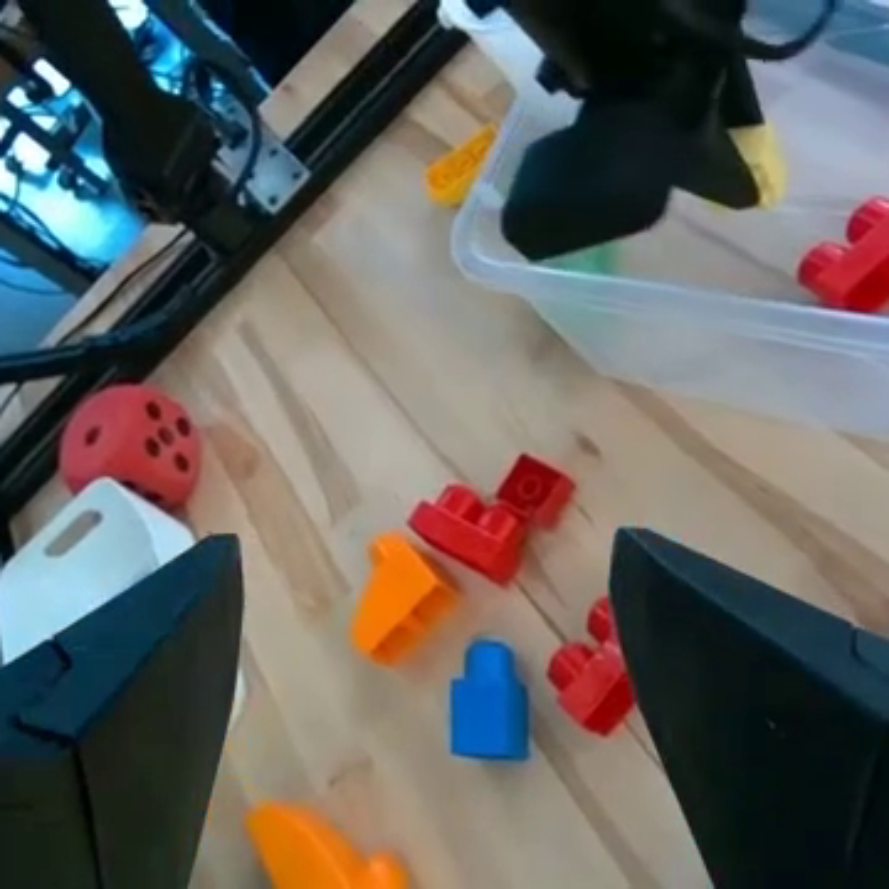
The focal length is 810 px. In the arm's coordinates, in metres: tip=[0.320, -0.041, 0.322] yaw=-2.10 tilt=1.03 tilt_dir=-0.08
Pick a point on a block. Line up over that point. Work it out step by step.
Block: pixel (411, 593)
Spot straight below the gripper: (848, 796)
Gap right in the picture ≈ -0.190 m
Gap up in the picture ≈ 0.117 m
Picture right, in the arm's axes = (cos(yaw), sin(yaw)) = (cos(-2.10), sin(-2.10)) = (-0.505, -0.863)
Picture up, in the arm's axes = (-sin(yaw), cos(yaw)) = (0.863, -0.505)
Move = gap right × picture right + gap up × picture up = -0.190 × (-0.505, -0.863) + 0.117 × (0.863, -0.505) = (0.197, 0.105) m
New position = tip + move = (0.320, -0.041) + (0.197, 0.105) = (0.517, 0.064) m
Distance to move = √(0.197² + 0.105²) = 0.223 m
Lined up before the move (within 0.02 m)? 0.223 ≥ 0.02, so no
